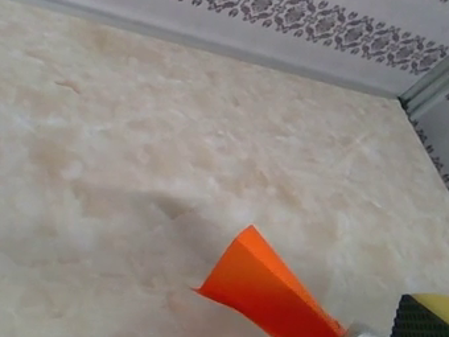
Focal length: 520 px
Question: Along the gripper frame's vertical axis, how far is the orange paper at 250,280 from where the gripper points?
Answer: 7.6 in down

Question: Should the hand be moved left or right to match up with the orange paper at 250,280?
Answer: right

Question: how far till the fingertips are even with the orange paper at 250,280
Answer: 8.7 in

